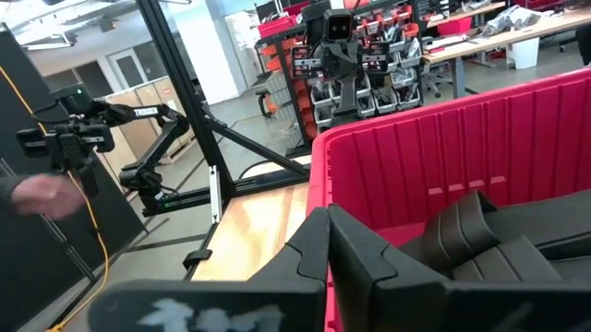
How far away does point (153, 237) sit from the point where this was shot (feet)? Roughly is fine.

Around 8 feet.

What is the distance between point (43, 297) and point (391, 119), measured point to point (feet)? Roughly is fine.

They're about 8 feet apart.

Measure the straight-line distance from point (499, 58) to point (198, 290). Answer in feet. Roughly is fine.

Looks like 17 feet.

is point (391, 119) nearer to camera compared to point (499, 58)

yes

Camera-wise, point (62, 264) or point (198, 290), which is closer?

Point (198, 290) is closer to the camera.

Camera-to-point (43, 297) range (feet)? Roughly is fine.

6 feet, roughly.

Range to point (20, 302) (feet)? Roughly is fine.

I'd estimate 6 feet.

